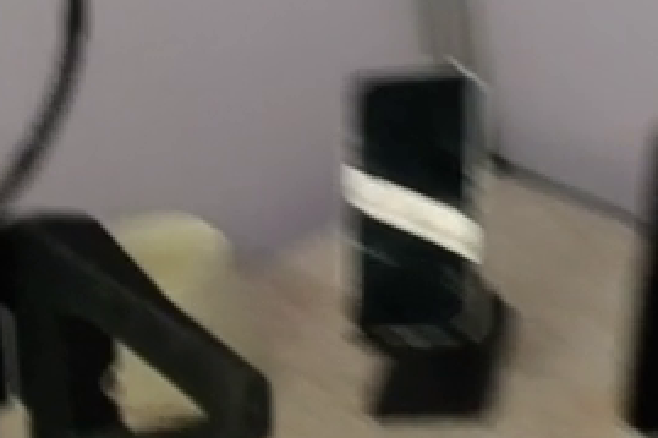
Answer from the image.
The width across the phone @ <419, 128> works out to 71 millimetres.
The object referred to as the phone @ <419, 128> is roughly 148 millimetres long.
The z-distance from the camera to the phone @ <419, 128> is 675 millimetres.
